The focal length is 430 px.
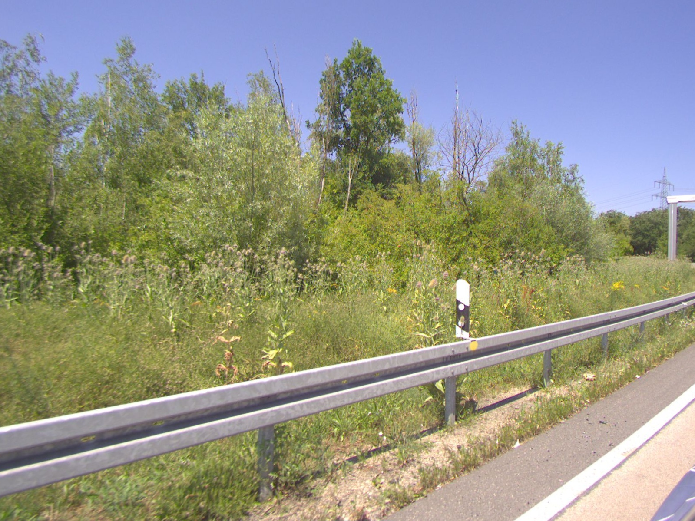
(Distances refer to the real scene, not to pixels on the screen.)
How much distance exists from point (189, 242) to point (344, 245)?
217 inches

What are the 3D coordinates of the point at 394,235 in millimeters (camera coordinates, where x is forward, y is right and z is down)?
(16666, 1819, -940)

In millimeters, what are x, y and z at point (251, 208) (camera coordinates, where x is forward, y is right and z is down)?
(10873, -2395, -1259)

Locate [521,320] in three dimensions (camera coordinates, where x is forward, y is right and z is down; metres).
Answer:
(7.92, 3.22, 1.07)

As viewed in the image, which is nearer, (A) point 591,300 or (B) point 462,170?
(A) point 591,300

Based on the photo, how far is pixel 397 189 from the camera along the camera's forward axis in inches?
738

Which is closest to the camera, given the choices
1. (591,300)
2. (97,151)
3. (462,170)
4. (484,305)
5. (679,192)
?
(484,305)

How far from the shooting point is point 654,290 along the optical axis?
14.7m

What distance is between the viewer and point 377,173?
2329 centimetres

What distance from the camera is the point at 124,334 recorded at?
6.42m

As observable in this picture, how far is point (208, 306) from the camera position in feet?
23.5

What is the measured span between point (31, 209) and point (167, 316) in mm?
6605

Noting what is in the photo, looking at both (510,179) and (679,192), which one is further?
(679,192)

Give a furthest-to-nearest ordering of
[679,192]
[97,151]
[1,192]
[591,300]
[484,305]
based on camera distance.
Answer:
1. [679,192]
2. [97,151]
3. [591,300]
4. [1,192]
5. [484,305]

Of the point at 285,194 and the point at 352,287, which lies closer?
the point at 352,287

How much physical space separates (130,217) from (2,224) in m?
5.89

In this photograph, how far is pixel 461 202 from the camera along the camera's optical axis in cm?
2289

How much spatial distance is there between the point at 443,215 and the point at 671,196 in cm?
3797

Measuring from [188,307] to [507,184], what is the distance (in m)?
29.7

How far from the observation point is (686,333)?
814 cm

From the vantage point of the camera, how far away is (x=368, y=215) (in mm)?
15587

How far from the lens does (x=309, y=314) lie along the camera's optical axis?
5.88 metres

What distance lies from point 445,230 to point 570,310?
7659 millimetres
